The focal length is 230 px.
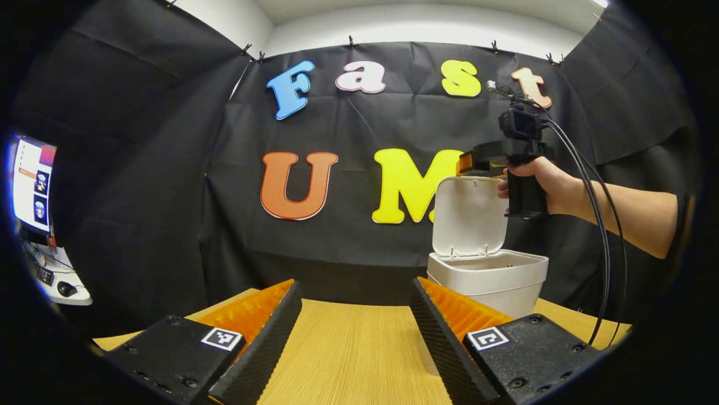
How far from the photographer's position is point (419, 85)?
78.5cm

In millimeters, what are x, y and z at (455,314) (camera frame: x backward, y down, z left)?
(-100, 67, -50)

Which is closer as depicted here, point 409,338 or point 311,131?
point 409,338

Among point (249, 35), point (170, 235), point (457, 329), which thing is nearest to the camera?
point (457, 329)

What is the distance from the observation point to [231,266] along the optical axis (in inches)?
30.45

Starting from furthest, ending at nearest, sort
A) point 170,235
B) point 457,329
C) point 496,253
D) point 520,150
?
point 170,235
point 496,253
point 520,150
point 457,329

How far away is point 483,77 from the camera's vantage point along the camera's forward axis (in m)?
0.742

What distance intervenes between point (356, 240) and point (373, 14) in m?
1.769

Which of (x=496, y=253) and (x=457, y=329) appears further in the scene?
(x=496, y=253)

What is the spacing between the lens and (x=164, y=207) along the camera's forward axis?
56.8 cm

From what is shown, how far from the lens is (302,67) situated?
2.821 ft

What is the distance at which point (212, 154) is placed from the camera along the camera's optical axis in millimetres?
781

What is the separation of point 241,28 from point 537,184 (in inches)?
74.70

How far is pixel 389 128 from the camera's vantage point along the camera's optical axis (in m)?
0.787

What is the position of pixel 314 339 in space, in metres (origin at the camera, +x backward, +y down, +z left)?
(-0.445, 0.368, 0.104)

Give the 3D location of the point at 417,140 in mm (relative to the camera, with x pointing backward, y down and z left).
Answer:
(-766, -247, -208)

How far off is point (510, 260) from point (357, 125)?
2.296ft

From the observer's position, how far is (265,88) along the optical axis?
2.860 feet

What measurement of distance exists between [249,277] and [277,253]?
0.600ft

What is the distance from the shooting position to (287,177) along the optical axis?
800mm

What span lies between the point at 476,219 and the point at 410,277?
0.349 m

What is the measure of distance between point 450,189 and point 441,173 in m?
0.318

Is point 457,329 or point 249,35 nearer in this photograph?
point 457,329
